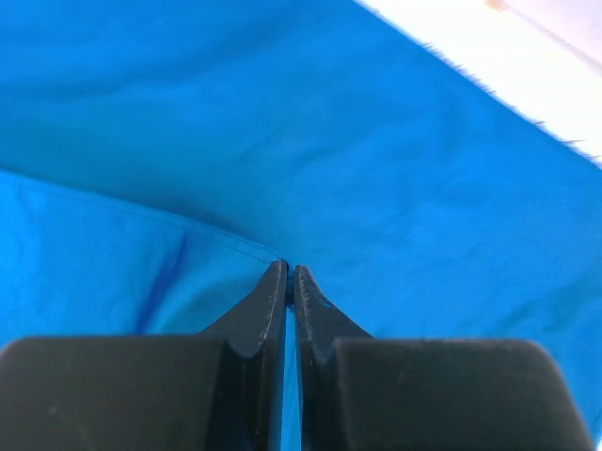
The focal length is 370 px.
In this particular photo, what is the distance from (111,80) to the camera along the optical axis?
0.702ft

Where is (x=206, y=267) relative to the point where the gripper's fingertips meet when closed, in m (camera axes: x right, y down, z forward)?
(-0.048, 0.004, 0.060)

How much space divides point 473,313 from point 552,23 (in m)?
0.20

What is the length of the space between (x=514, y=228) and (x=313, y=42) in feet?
0.58

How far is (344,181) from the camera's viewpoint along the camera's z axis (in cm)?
22.9

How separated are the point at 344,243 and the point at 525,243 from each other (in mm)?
124

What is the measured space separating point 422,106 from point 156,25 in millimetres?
170

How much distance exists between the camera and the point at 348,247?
22.9cm

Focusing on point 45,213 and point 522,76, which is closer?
point 45,213

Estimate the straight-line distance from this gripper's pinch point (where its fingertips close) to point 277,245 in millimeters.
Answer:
76

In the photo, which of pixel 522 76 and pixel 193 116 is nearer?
pixel 193 116

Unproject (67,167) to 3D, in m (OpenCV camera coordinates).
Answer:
(-0.130, -0.035, 0.210)

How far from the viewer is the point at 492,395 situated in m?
0.03

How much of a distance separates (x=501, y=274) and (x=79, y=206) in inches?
10.41

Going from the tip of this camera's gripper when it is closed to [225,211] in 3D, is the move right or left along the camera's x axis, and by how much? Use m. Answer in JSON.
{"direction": "left", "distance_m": 0.039}

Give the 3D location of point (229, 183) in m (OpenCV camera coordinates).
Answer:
(-0.038, -0.027, 0.221)

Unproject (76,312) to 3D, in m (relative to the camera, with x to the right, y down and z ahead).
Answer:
(-0.123, 0.047, 0.206)

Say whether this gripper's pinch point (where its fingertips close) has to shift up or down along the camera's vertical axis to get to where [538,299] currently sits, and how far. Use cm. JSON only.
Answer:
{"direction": "down", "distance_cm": 2.9}

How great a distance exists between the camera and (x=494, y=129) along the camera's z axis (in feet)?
0.79

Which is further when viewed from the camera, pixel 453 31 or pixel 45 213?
pixel 453 31

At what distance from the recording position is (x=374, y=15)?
23.1 centimetres

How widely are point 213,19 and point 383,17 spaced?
4.17 inches

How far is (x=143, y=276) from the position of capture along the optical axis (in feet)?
0.68

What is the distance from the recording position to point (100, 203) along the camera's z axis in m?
0.21

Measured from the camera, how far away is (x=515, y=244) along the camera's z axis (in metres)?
0.24
